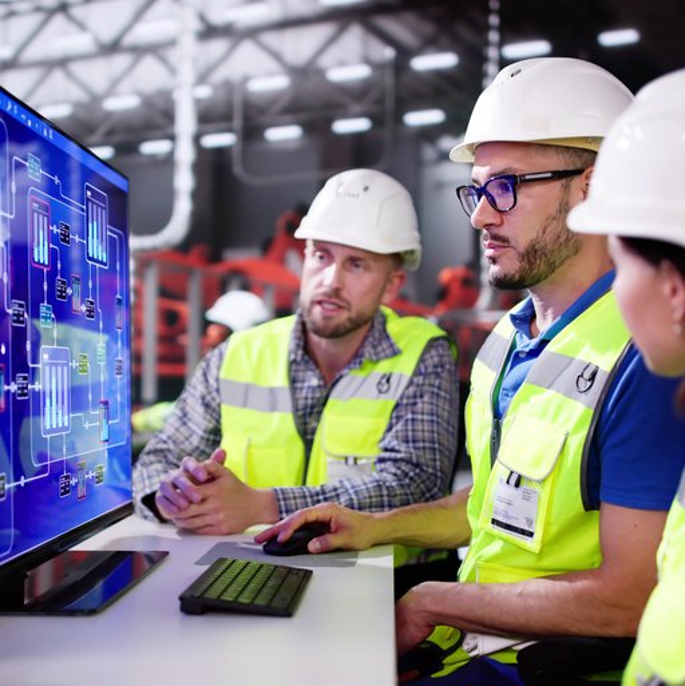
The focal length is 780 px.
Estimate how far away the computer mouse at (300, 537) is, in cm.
161.5
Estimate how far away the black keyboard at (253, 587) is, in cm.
129.4
